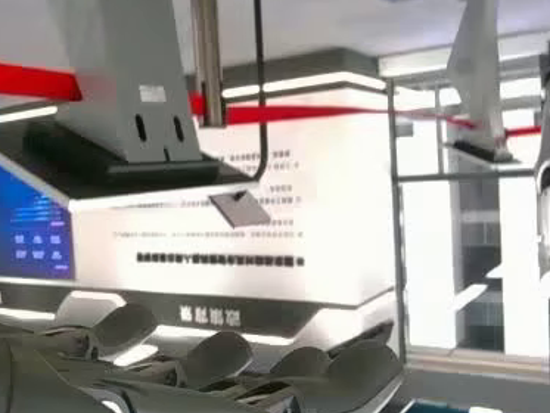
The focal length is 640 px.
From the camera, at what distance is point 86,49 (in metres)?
1.076

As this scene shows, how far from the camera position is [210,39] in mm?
1476

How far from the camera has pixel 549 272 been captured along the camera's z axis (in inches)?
73.09

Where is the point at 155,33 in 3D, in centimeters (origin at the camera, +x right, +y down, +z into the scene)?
(-22.1, -31.8, 115.0)

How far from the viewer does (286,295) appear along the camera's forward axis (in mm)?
5080

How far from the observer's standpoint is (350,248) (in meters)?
4.881

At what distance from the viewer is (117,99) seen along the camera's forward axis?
105.1 centimetres

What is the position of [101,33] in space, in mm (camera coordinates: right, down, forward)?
(-296, -294, 1051)

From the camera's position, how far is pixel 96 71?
106.6 cm

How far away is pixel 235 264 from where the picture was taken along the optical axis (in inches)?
203.56

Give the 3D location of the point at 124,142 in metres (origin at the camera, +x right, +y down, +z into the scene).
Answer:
(-0.255, -0.108, 1.051)

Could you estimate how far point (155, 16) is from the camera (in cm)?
115.5
